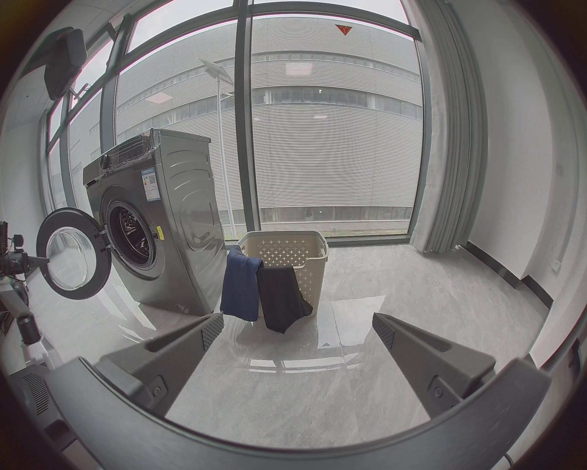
The distance from the camera to the blue garment near (x=239, y=285) is 55.3 cm.
The camera is separated from the laundry basket near (x=288, y=251) by 81.1 cm.
The laundry basket near (x=288, y=251) and the blue garment near (x=239, y=285) sit about 32.7 cm from each other.
The z-distance from the camera to the surface at (x=408, y=256) is 111.6 cm.
Looking at the surface at (x=418, y=136) and the surface at (x=217, y=359), the one further back is the surface at (x=418, y=136).
